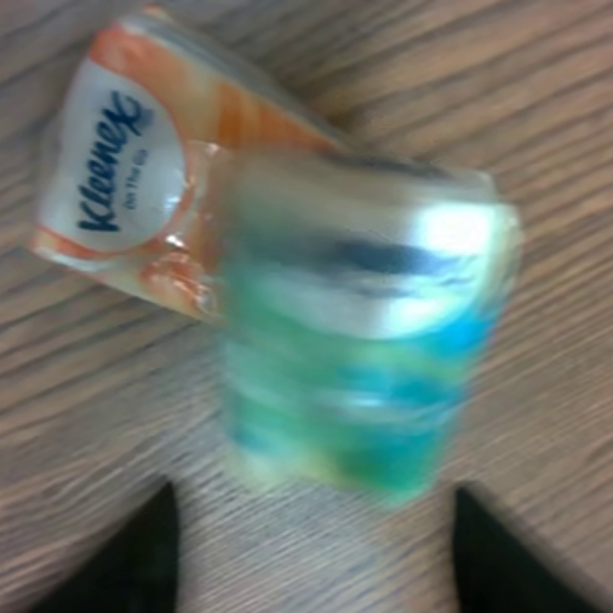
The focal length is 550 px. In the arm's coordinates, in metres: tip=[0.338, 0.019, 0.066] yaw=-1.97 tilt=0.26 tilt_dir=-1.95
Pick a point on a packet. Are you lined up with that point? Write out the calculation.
Packet: at (171, 103)
Going straight down, the gripper lands at: (268, 326)
Error right in the image ≈ -0.020 m
Error up in the image ≈ 0.062 m
Image right, in the arm's axes = (cos(yaw), sin(yaw)) = (cos(-1.97), sin(-1.97)) = (-0.389, -0.921)
Image up, in the arm's axes = (-sin(yaw), cos(yaw)) = (0.921, -0.389)
Move = error right × image right + error up × image up = -0.020 × (-0.389, -0.921) + 0.062 × (0.921, -0.389) = (0.065, -0.006) m
Goal = tip + move = (0.338, 0.019) + (0.065, -0.006) = (0.403, 0.013) m
Length of the move = √(0.065² + (-0.006)²) = 0.065 m
Lined up (within 0.02 m)? 0.065 ≥ 0.02, so no
